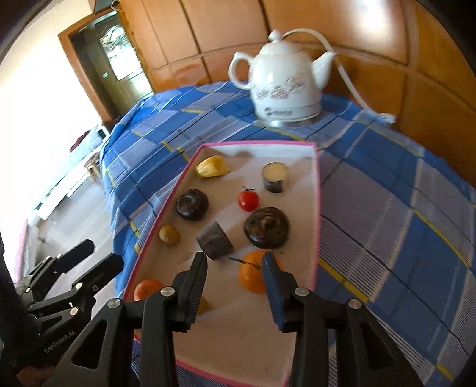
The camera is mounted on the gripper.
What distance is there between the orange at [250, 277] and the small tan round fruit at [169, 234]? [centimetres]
about 11.6 centimetres
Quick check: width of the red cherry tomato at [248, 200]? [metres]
about 0.024 metres
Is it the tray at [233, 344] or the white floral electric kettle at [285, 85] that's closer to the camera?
the tray
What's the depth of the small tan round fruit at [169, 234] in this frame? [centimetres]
about 21.3 centimetres
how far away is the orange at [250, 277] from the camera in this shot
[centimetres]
about 15.0 centimetres
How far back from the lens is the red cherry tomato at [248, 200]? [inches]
about 8.4 inches
